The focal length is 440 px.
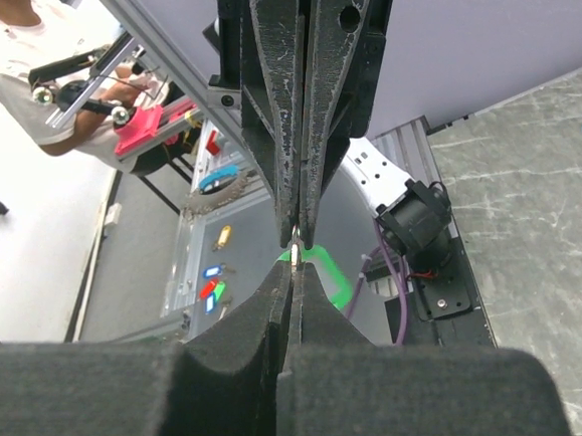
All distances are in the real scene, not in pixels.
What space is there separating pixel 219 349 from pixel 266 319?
0.018 m

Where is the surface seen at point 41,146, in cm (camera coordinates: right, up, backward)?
(-75.4, 21.8, -134.8)

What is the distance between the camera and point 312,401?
31 millimetres

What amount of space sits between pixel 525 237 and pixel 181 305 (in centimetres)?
62.5

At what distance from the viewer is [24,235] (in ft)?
8.108

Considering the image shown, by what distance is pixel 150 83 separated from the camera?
1365 mm

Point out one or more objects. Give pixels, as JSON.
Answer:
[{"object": "keyring", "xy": [295, 248]}]

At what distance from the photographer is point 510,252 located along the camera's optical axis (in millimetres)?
571

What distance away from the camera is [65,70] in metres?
1.146

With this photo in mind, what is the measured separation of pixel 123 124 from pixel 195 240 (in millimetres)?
587

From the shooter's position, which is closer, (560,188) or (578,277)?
(578,277)

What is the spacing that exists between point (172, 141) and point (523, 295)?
1103 mm

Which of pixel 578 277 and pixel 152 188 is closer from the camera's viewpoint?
pixel 578 277

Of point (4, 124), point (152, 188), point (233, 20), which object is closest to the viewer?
point (233, 20)

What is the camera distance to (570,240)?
537 mm

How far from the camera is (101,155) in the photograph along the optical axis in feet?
4.906

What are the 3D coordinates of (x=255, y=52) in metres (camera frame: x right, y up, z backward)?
(-0.015, 0.069, -0.183)

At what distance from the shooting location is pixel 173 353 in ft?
0.112
